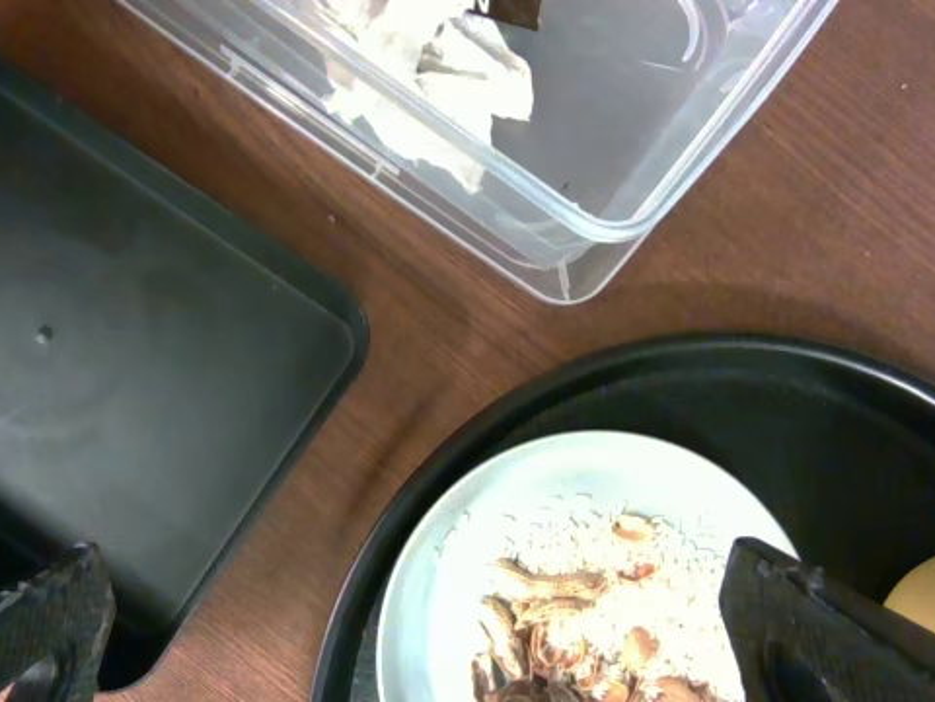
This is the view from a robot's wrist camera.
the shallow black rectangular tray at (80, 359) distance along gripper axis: 19.1 cm.
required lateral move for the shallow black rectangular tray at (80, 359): Left.
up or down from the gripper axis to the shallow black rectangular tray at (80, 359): Down.
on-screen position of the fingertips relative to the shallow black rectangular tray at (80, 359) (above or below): Below.
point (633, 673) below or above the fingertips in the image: Below.
